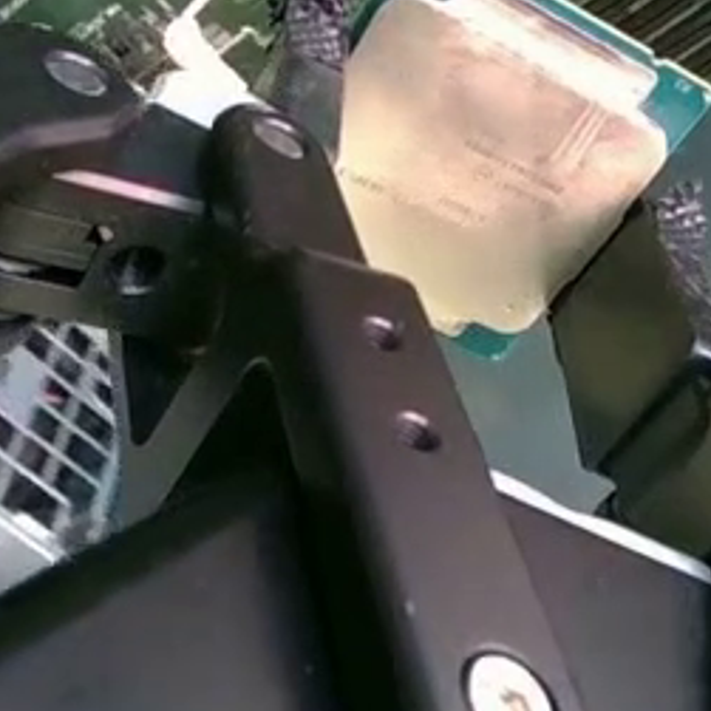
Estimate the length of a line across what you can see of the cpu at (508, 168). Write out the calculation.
Actual size: about 4.1 cm
Opposite edges: (344, 70), (609, 228)
Apparent size = sqrt((609 - 344)^2 + (228 - 70)^2) = 309 px
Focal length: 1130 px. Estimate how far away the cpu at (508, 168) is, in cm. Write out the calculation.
Distance = focal length * actual size / apparent size = 1130 * 4.1 / 309 = 15.0 cm
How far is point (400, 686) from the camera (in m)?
0.06
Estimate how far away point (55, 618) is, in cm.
6.1
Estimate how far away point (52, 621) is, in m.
0.06
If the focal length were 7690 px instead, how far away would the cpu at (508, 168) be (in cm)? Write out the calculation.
Distance = focal length * actual size / apparent size = 7690 * 4.1 / 309 = 102.0 cm
